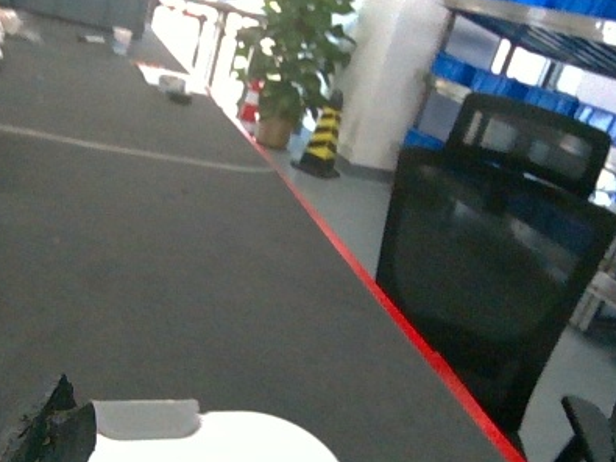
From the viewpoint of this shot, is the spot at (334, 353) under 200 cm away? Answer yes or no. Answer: yes
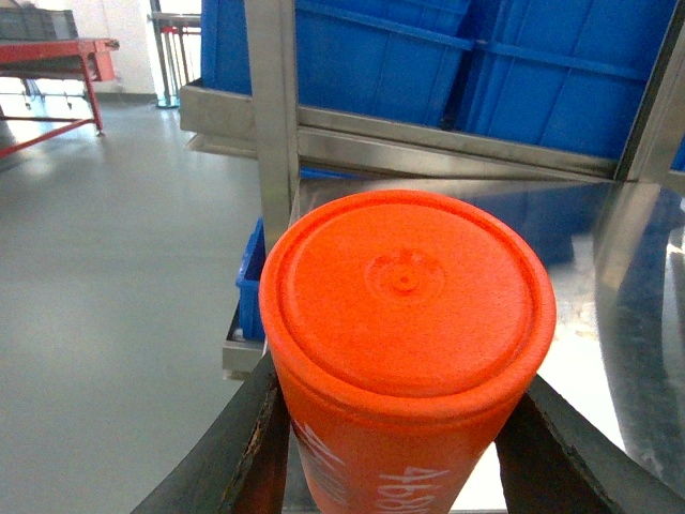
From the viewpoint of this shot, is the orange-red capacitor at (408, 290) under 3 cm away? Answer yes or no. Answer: no
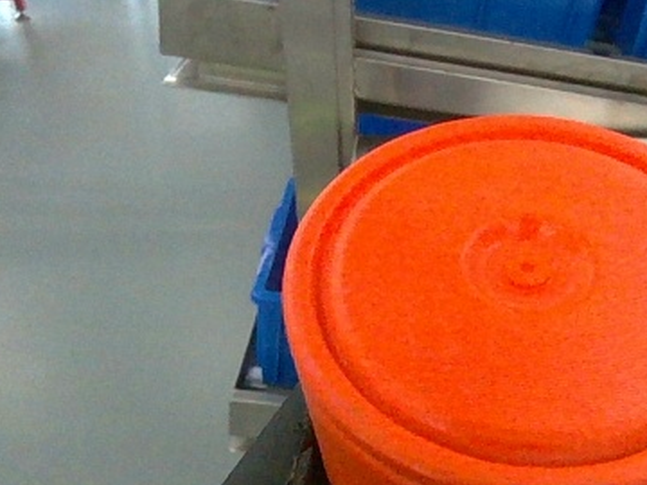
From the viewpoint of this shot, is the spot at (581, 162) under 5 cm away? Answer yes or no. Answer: no
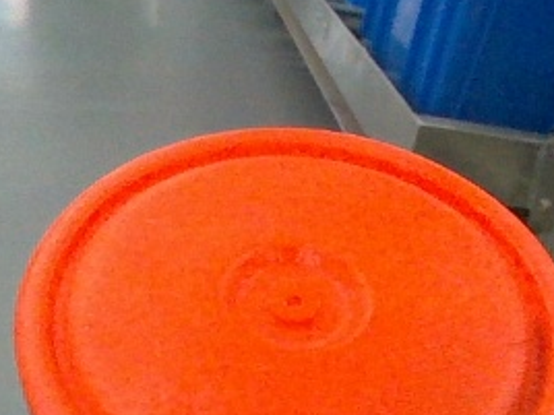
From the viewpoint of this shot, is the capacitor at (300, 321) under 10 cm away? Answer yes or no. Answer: yes
